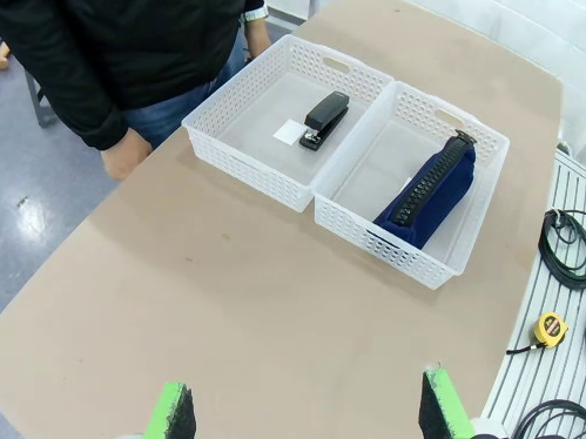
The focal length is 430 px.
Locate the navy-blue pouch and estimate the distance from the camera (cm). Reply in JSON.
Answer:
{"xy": [428, 187], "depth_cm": 52.7}

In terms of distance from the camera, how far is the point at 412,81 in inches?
30.86

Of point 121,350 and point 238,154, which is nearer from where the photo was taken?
point 121,350

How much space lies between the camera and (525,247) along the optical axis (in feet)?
1.97

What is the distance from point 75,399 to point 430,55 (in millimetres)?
899

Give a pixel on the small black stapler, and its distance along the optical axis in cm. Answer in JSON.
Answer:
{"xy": [325, 119], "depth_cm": 63.9}

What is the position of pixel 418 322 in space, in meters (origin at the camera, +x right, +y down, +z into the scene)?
(0.163, 0.131, 0.520)

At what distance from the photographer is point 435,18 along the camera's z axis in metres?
0.95

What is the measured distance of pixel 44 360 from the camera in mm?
449

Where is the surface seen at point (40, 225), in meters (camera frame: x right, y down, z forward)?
(-1.043, 0.013, 1.544)

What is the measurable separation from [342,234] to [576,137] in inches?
73.07

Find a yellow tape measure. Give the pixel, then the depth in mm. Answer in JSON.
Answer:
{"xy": [546, 328], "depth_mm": 647}

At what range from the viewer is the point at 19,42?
18.30 inches

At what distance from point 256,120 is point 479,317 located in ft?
1.50

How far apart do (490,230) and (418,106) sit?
0.763ft

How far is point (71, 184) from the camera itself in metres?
1.67

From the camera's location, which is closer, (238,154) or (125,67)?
(238,154)

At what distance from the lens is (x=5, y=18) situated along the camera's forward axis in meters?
0.43

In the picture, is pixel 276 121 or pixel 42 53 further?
pixel 276 121

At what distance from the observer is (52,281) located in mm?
509
